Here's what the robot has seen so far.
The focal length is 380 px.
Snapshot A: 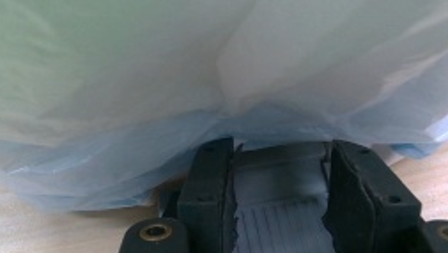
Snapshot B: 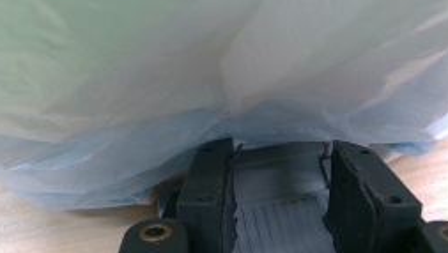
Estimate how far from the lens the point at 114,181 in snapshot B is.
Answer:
around 9.0 centimetres
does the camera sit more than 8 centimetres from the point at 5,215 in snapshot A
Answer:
yes
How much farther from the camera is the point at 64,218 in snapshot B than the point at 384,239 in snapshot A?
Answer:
5.5 centimetres
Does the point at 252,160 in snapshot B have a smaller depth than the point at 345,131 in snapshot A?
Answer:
no
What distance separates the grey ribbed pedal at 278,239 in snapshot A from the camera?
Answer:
around 10.1 centimetres
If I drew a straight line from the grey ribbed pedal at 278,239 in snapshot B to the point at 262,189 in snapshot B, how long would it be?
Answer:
around 1.6 centimetres
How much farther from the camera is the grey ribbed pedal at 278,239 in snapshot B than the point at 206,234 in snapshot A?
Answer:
2.5 centimetres
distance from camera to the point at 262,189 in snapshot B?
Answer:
around 11.0 centimetres
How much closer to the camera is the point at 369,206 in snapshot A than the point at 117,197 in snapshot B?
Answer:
2.6 centimetres
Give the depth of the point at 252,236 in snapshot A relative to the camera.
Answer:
around 10.2 centimetres
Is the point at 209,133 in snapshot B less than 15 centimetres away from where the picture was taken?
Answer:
yes
